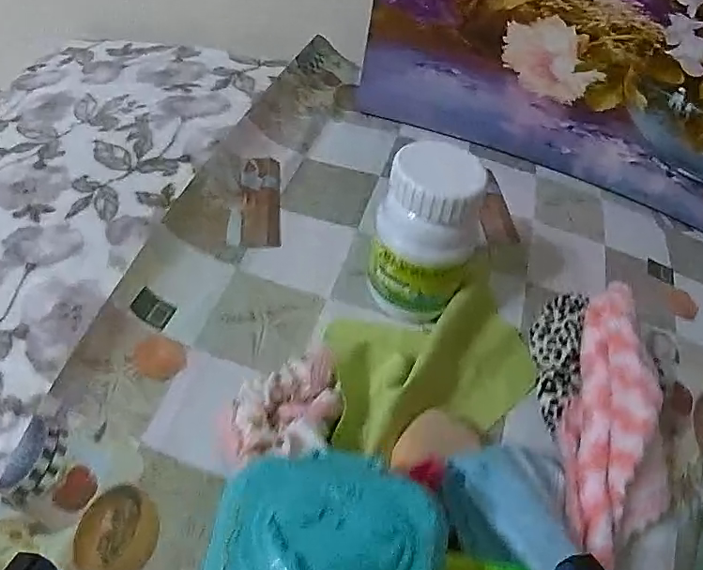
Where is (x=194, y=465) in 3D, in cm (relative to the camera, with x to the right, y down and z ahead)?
(-8.1, 9.3, 28.0)

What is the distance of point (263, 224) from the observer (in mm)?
401

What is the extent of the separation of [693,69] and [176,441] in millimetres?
483

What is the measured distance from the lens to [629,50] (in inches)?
16.30

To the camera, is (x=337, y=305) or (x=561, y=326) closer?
(x=561, y=326)

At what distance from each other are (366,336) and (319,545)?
176mm

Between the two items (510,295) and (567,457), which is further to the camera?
(510,295)

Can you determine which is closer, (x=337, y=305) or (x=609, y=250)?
(x=337, y=305)

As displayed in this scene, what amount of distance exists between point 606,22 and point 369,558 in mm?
440

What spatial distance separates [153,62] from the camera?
0.565 meters

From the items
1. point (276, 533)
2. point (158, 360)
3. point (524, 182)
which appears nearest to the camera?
point (276, 533)

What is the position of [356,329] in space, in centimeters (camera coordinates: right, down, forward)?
(0.3, 2.7, 34.9)

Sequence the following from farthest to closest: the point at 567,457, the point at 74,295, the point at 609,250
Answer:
the point at 609,250
the point at 74,295
the point at 567,457

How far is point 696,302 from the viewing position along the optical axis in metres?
0.405

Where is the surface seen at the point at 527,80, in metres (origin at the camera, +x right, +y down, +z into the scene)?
(0.150, -0.179, 0.457)

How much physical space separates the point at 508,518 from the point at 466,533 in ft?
0.092

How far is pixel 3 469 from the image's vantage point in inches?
9.66

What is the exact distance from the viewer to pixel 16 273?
36.0 cm

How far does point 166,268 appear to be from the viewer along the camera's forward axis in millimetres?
350

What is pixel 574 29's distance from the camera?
0.420m

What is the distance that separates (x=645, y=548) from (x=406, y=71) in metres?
0.409

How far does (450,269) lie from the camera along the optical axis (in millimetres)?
324
